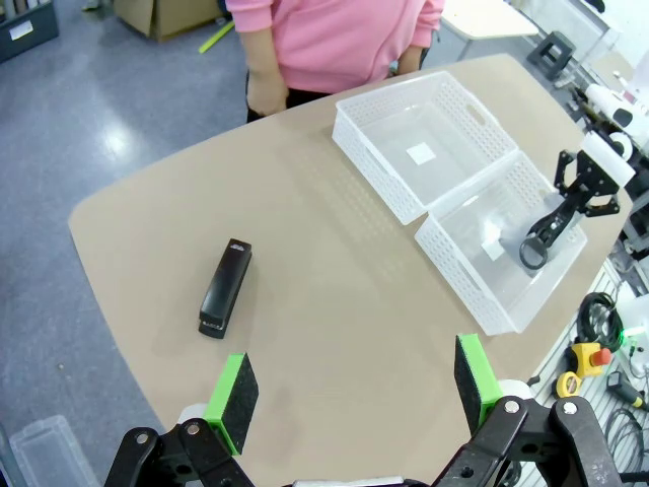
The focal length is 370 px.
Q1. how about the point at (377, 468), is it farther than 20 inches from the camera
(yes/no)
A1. No

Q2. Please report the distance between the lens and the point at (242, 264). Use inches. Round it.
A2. 17

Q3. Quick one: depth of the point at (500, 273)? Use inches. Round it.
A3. 22

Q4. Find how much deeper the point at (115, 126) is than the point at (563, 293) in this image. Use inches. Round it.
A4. 38

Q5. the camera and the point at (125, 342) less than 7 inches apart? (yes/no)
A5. No

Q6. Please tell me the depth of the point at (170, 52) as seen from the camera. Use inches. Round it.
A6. 72

